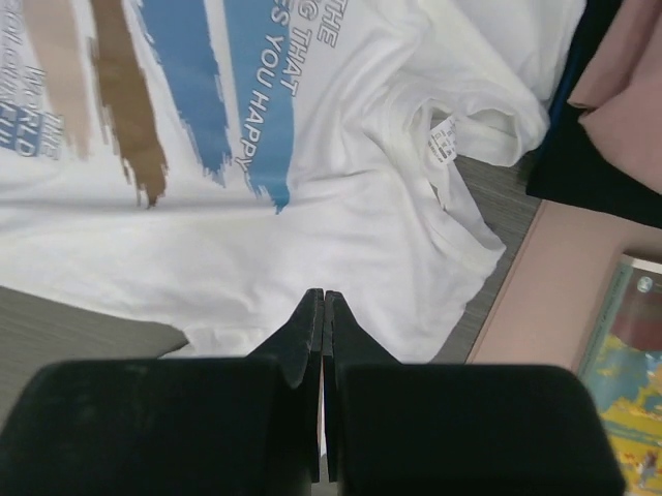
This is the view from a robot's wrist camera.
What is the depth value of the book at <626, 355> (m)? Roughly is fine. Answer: approx. 0.29 meters
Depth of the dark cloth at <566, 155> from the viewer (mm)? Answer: approx. 252 millimeters
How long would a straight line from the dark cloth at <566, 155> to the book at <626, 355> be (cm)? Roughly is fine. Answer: approx. 15 centimeters
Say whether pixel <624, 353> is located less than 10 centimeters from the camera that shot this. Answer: nope
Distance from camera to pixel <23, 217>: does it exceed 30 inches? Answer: nope
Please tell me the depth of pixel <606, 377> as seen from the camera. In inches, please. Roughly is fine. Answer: approx. 11 inches
